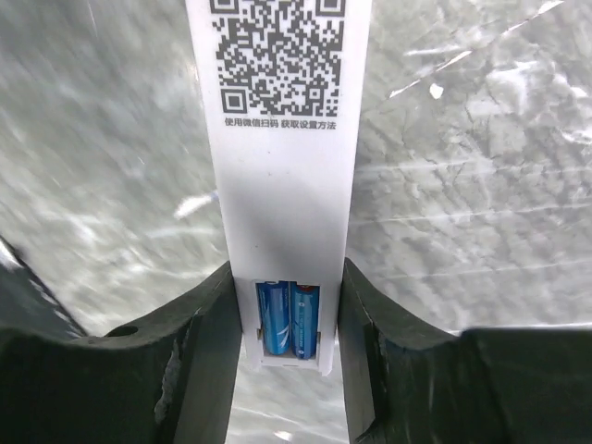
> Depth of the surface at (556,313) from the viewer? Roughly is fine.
roughly 0.21 meters
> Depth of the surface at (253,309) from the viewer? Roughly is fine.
roughly 0.13 meters
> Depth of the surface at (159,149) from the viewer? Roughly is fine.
roughly 0.19 meters
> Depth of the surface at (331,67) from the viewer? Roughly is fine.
roughly 0.08 meters
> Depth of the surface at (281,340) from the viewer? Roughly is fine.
roughly 0.13 meters
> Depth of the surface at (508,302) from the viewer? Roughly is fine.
roughly 0.21 meters
